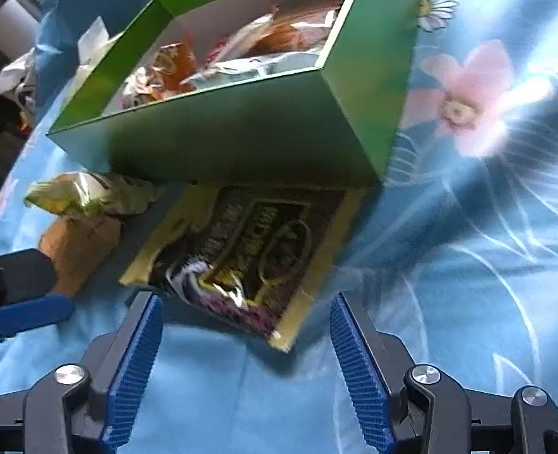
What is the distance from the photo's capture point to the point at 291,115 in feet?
0.50

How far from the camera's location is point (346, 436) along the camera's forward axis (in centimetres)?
12.3

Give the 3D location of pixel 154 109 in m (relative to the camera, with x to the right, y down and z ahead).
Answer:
(-0.064, -0.060, 0.186)

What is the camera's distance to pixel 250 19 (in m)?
0.34

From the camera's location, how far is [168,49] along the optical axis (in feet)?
0.90

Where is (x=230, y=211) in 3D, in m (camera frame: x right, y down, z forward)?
(-0.026, -0.008, 0.208)

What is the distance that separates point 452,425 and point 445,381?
0.57 inches

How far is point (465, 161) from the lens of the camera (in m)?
0.15

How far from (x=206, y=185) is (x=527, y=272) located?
0.19m

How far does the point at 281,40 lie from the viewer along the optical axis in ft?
0.84

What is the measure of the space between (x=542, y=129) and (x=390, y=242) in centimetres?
8.4

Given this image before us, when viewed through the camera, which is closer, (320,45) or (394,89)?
(394,89)

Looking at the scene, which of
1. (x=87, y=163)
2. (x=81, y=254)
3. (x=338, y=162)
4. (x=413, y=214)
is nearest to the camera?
(x=413, y=214)

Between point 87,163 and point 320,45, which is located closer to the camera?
point 320,45

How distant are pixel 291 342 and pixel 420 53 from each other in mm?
177

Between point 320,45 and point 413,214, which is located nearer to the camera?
point 413,214

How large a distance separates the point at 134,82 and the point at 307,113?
197 mm

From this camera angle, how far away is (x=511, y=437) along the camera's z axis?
6.7cm

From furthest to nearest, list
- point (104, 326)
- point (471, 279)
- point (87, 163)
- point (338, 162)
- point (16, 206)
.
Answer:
point (16, 206)
point (87, 163)
point (104, 326)
point (338, 162)
point (471, 279)

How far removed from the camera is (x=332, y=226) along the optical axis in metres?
0.17

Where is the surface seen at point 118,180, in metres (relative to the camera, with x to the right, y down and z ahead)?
(-0.108, -0.030, 0.245)

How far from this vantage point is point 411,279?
5.66 inches

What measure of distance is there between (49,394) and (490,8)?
10.96 inches
